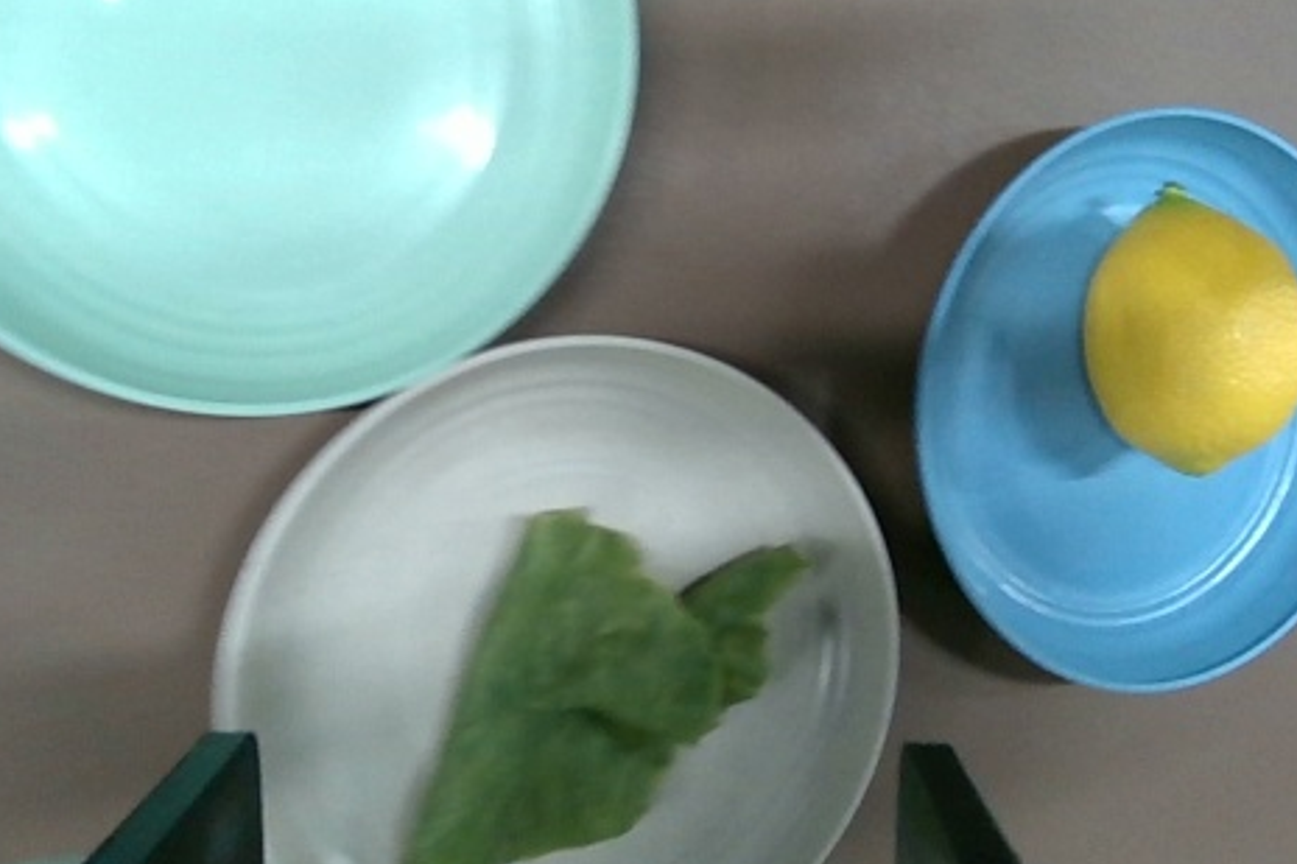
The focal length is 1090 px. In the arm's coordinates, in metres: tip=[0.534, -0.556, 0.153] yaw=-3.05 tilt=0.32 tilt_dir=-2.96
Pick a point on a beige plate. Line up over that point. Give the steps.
Beige plate: at (348, 541)
Going straight down, the gripper lands at: (445, 571)
Gap right in the image ≈ -0.027 m
Gap up in the image ≈ 0.012 m
Image right, in the arm's axes = (cos(yaw), sin(yaw)) = (cos(-3.05), sin(-3.05)) = (-0.996, -0.091)
Image up, in the arm's axes = (-sin(yaw), cos(yaw)) = (0.091, -0.996)
Move = gap right * image right + gap up * image up = -0.027 * (-0.996, -0.091) + 0.012 * (0.091, -0.996) = (0.028, -0.009) m
Target = tip + move = (0.534, -0.556) + (0.028, -0.009) = (0.562, -0.565) m
Length of the move = sqrt(0.028^2 + (-0.009)^2) = 0.029 m
Lined up before the move (within 0.02 m)? 0.029 >= 0.02, so no
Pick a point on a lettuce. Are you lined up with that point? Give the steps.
Lettuce: at (585, 694)
Going straight down, the gripper lands at: (445, 571)
Gap right in the image ≈ 0.037 m
Gap up in the image ≈ -0.037 m
Image right, in the arm's axes = (cos(yaw), sin(yaw)) = (cos(-3.05), sin(-3.05)) = (-0.996, -0.091)
Image up, in the arm's axes = (-sin(yaw), cos(yaw)) = (0.091, -0.996)
Move = gap right * image right + gap up * image up = 0.037 * (-0.996, -0.091) + (-0.037) * (0.091, -0.996) = (-0.040, 0.033) m
Target = tip + move = (0.534, -0.556) + (-0.040, 0.033) = (0.494, -0.523) m
Length of the move = sqrt((-0.040)^2 + 0.033^2) = 0.052 m
Lined up (within 0.02 m)? 0.052 >= 0.02, so no
